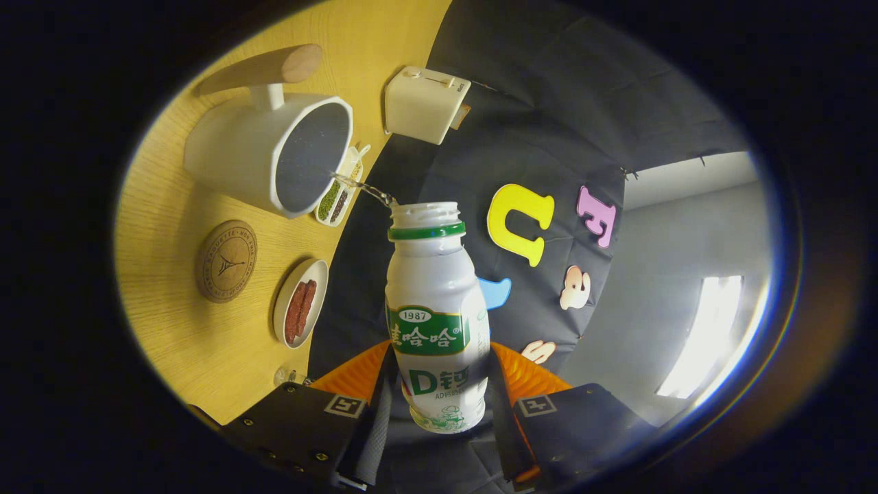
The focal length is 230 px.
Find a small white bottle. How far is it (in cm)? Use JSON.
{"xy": [433, 302], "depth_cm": 9.8}
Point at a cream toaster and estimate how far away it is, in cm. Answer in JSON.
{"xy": [422, 102], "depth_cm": 36.7}
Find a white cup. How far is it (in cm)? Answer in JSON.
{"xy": [274, 154], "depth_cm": 5.3}
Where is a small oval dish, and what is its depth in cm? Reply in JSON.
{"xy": [300, 302], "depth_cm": 34.8}
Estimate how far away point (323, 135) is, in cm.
10.2
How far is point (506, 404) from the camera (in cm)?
7.3
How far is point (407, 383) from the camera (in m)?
0.111
